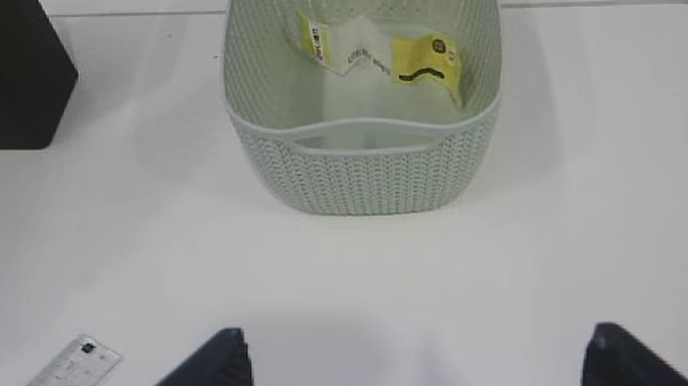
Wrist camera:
distance, fingertips to the pen holder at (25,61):
39.5cm
